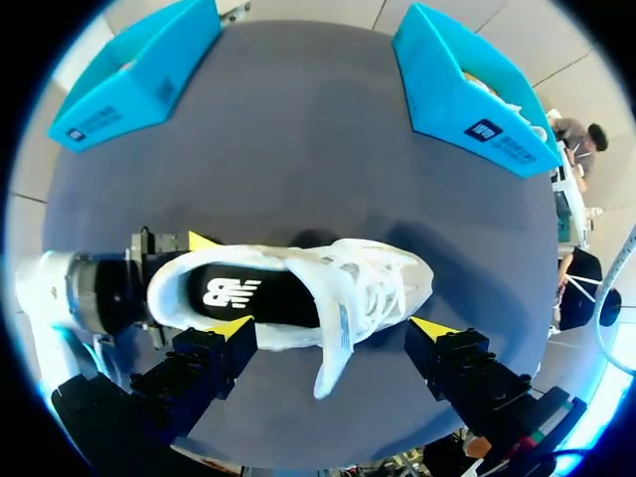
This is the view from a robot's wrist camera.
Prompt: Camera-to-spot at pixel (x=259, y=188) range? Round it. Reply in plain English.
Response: The camera's distance to the spot at pixel (x=259, y=188) comes out to 24 cm.

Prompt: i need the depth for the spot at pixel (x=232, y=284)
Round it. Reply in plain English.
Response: In this image, the depth of the spot at pixel (x=232, y=284) is roughly 19 cm.

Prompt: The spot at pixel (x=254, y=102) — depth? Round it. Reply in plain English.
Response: The spot at pixel (x=254, y=102) lies at roughly 24 cm from the camera.

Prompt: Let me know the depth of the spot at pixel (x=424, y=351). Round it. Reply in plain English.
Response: The camera is separated from the spot at pixel (x=424, y=351) by 8 cm.

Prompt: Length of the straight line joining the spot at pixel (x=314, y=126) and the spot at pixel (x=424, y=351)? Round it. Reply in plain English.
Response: Taking depth into account, the spot at pixel (x=314, y=126) and the spot at pixel (x=424, y=351) are 29 cm apart.

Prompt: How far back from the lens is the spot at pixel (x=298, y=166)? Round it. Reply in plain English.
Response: The distance between the lens and the spot at pixel (x=298, y=166) is 25 cm.

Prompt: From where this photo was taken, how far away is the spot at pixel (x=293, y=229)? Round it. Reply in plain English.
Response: Looking through the camera, the spot at pixel (x=293, y=229) is about 25 cm away.

